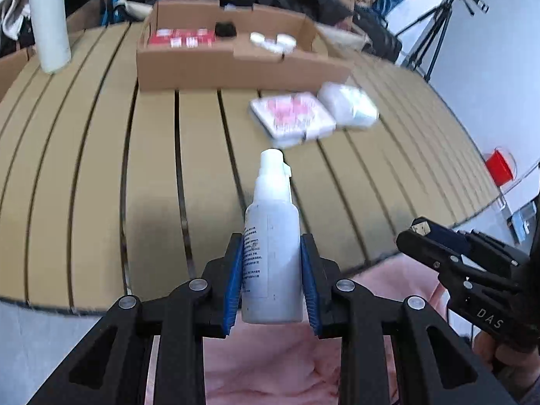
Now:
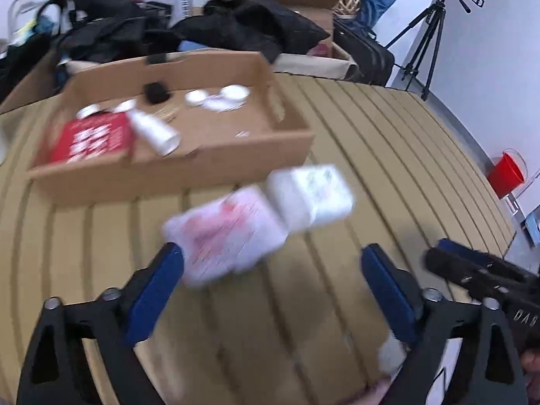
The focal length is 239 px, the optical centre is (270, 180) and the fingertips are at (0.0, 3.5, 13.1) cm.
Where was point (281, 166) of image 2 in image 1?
[330, 80]
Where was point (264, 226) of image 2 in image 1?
[321, 114]
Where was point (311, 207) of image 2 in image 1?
[353, 106]
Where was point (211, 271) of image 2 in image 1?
[290, 133]
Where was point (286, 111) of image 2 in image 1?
[329, 53]
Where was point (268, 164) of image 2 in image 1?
[322, 78]
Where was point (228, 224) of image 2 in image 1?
[297, 108]
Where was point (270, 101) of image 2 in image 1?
[313, 48]
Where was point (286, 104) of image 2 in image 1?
[330, 49]
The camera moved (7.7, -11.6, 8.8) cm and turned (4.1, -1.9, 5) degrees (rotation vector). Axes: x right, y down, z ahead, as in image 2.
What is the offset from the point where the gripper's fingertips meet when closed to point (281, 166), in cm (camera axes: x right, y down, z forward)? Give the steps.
Match in image 1: (330, 80)
Lens distortion: too large to triangulate
Depth ~ 26.2 cm
Right of the camera = (x - centre x) * depth / focal length = (281 - 270) * 26.2 / 239 = 1.2 cm
Down from the camera = (y - centre y) * depth / focal length = (166 - 180) * 26.2 / 239 = -1.5 cm
Offset = (right, down, depth) - fingertips = (1.2, -1.5, 26.2) - (0.0, 3.5, 13.1) = (1.2, -5.0, 13.1) cm
Between the fingers? no
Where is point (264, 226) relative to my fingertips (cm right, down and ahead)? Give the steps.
Match in image 1: (321, 114)
Lens distortion: small
Corrected for the turn = (321, 114) rotated by (-4.1, 1.9, -5) degrees = (323, 127)
Shift in y = 127 - 226 = -99 px
Pixels from centre = 127 - 180 = -53 px
Depth = (focal length * move down - pixels from centre * move ahead) / shift = (239 * (-11.6) - (-53) * 8.8) / (-99) = (-2772.4 - (-466.4)) / (-99) = -2306 / (-99) = 23.3 cm
Right of the camera = (x - centre x) * depth / focal length = (264 - 270) * 23.3 / 239 = -0.6 cm
Down from the camera = (y - centre y) * depth / focal length = (226 - 180) * 23.3 / 239 = 4.5 cm
Offset = (right, down, depth) - fingertips = (-0.6, 4.5, 23.3) - (0.0, 3.5, 13.1) = (-0.6, 1.0, 10.2) cm
Between the fingers? no
